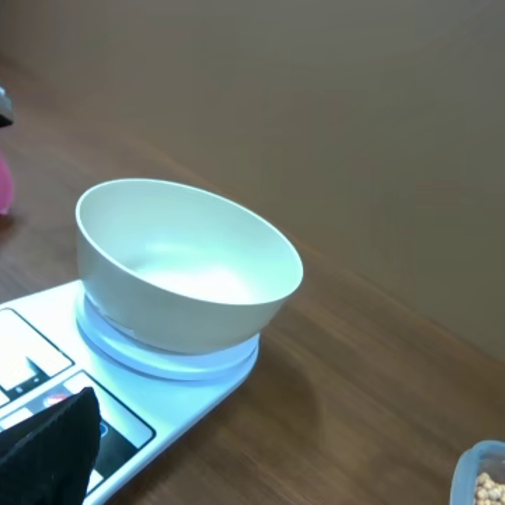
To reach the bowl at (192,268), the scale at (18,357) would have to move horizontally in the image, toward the right.
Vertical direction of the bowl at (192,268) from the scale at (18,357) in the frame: up
